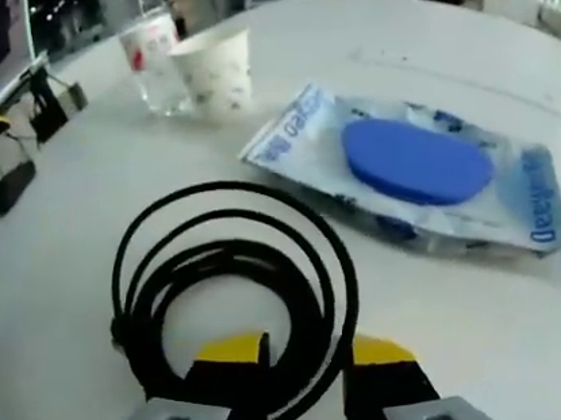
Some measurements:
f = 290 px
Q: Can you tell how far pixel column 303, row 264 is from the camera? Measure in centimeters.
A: Approx. 14.8 cm.
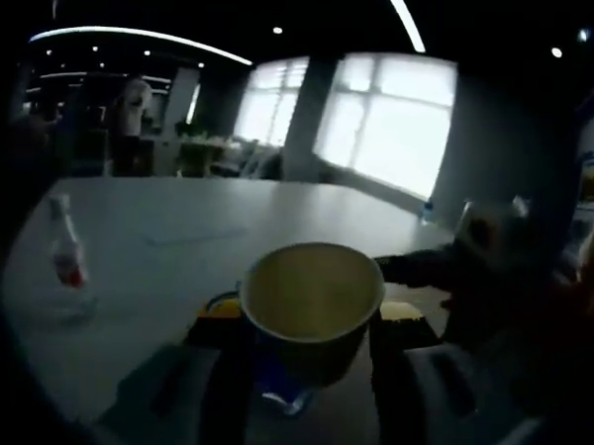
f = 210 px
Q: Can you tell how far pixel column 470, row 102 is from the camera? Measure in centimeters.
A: Approx. 137.6 cm.
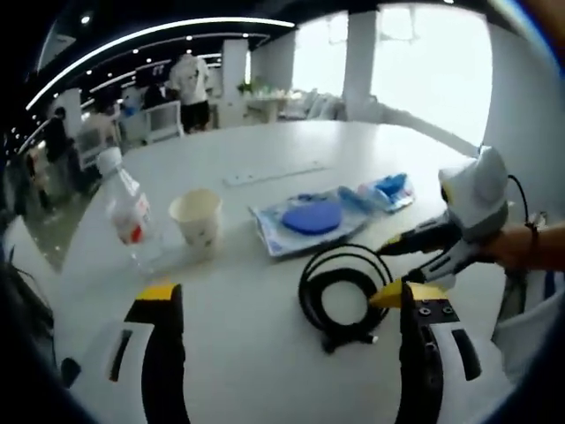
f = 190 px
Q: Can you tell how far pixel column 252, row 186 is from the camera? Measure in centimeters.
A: Approx. 39.9 cm.
